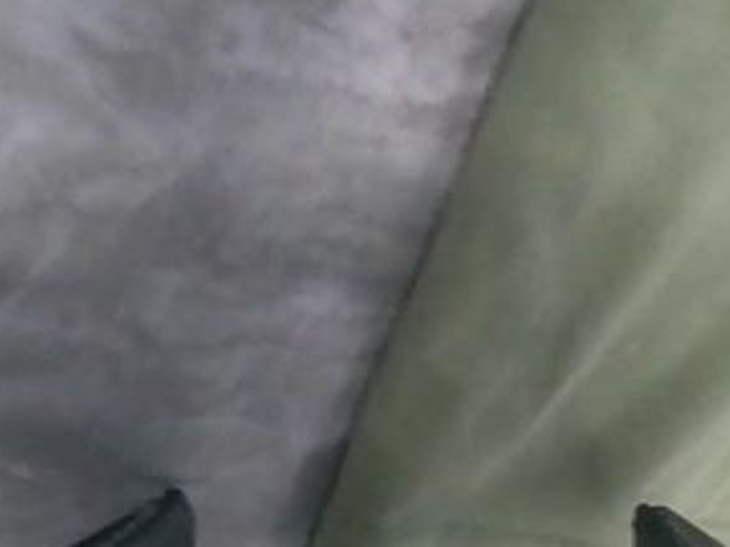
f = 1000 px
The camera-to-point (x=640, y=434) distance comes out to 17.6cm.
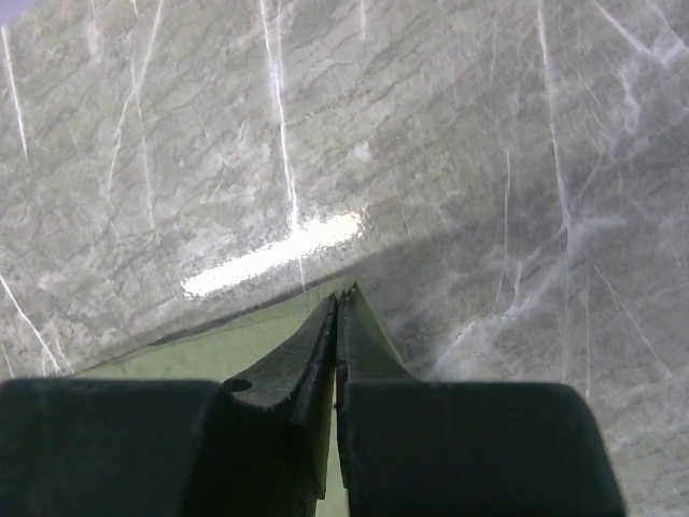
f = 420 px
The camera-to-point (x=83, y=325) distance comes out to 23.8cm.
